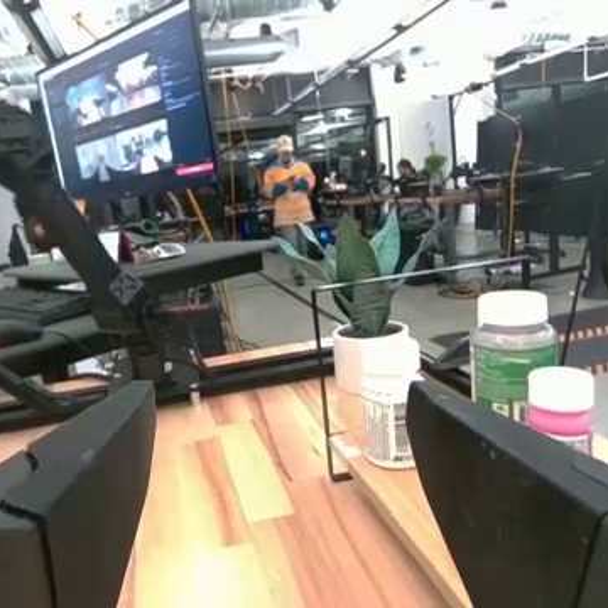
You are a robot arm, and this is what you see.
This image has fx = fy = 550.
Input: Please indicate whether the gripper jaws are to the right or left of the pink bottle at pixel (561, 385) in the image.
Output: left
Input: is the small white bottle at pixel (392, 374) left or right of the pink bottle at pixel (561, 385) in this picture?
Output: left
